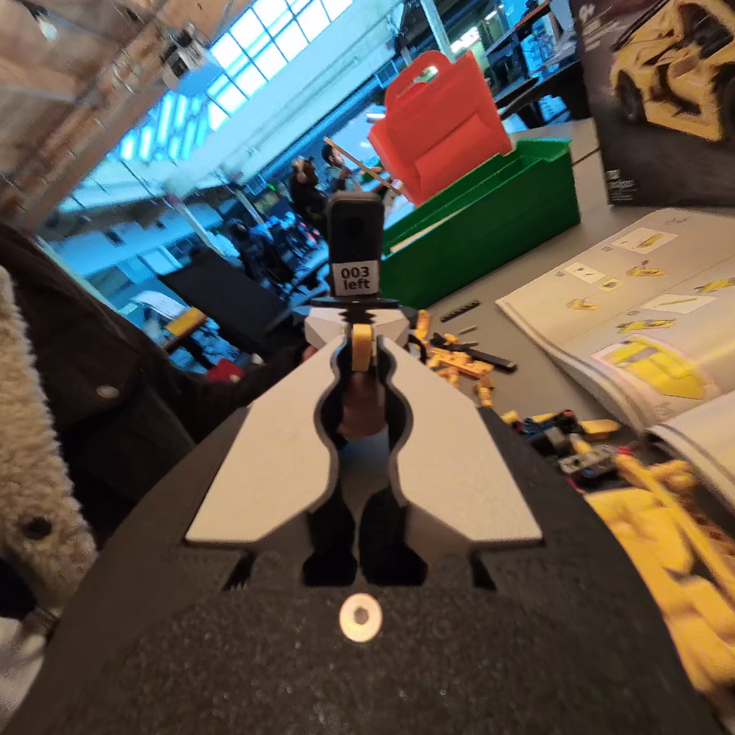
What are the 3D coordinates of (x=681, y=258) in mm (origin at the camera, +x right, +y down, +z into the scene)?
(278, -95, 311)

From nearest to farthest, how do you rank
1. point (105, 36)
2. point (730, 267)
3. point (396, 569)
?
point (396, 569) → point (730, 267) → point (105, 36)

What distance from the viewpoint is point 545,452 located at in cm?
22.7

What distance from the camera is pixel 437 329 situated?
477 millimetres

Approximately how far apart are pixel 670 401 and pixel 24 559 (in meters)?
0.395

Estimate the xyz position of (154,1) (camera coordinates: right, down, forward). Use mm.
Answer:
(-2305, -3967, 3906)

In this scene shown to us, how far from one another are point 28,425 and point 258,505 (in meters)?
0.237

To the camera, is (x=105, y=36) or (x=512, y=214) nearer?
(x=512, y=214)

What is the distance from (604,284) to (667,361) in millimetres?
160

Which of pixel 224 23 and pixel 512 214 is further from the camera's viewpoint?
pixel 224 23

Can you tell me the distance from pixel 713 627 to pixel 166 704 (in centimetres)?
14.1

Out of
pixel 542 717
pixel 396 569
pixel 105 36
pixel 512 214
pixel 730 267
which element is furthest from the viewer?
pixel 105 36

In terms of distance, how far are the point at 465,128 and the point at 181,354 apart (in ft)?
12.660

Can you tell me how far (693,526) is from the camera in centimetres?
11.8

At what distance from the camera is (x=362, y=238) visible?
28.5cm

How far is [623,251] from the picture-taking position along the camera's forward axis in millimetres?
365

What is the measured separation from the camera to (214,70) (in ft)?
13.634

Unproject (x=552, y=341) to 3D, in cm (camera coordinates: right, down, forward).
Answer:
(17.0, -2.3, 32.2)

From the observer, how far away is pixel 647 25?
1.028ft

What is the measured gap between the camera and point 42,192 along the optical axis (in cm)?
458.4

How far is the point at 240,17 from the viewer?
13.793 feet

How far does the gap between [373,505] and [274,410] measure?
21.8cm
